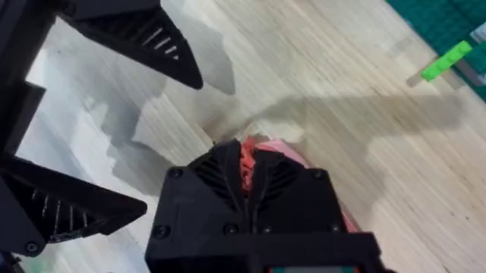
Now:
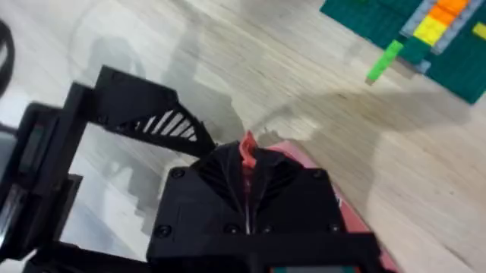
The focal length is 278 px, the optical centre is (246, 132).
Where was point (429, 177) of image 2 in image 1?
[447, 197]
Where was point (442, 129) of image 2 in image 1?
[474, 150]
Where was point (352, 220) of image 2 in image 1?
[356, 224]
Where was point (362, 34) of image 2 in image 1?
[417, 29]
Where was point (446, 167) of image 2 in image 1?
[468, 190]
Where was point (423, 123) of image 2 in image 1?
[456, 139]
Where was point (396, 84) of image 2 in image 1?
[438, 92]
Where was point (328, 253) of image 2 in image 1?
on the gripper
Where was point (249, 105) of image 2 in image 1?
[273, 79]
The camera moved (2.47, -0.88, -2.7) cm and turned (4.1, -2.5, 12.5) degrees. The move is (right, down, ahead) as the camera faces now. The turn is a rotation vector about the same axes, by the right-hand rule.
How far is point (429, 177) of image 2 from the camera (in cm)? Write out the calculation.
In image 1: (447, 197)
Lens distortion: small
Without the rotation = (447, 197) rotated by (-4.1, 2.5, -12.5) degrees = (481, 172)
Parallax in x = 481 - 429 = 52 px
Pixels from centre = 481 - 246 = 235 px
Depth = (focal length * move right - pixels from centre * move ahead) / parallax = (278 * 2.47 - 235 * (-2.7)) / 52 = (686.66 - (-634.5)) / 52 = 1321.16 / 52 = 25.4 cm
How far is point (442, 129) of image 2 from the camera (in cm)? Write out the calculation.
In image 1: (474, 150)
Lens distortion: small
Without the rotation = (474, 150) rotated by (-4.1, 2.5, -12.5) degrees = (496, 118)
Parallax in x = 496 - 442 = 54 px
Pixels from centre = 496 - 246 = 250 px
Depth = (focal length * move right - pixels from centre * move ahead) / parallax = (278 * 2.47 - 250 * (-2.7)) / 54 = (686.66 - (-675)) / 54 = 1361.66 / 54 = 25.2 cm
